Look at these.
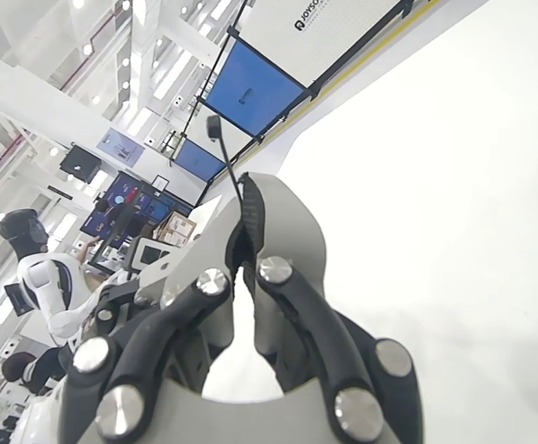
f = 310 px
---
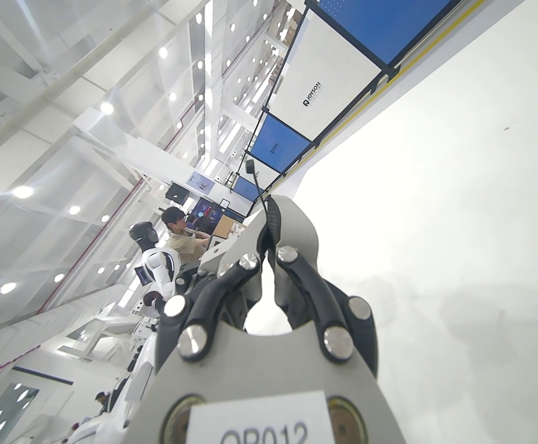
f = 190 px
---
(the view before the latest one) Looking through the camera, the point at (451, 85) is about 329 millimeters away.
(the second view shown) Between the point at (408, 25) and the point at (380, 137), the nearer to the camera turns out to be the point at (380, 137).
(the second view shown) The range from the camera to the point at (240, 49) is 5126 millimeters.
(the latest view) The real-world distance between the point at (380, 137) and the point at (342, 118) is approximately 2222 millimeters.
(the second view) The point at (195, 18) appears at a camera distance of 3611 millimeters.
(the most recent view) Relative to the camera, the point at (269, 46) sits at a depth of 5545 millimeters.
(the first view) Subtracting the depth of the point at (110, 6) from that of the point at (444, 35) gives -3794 millimeters.
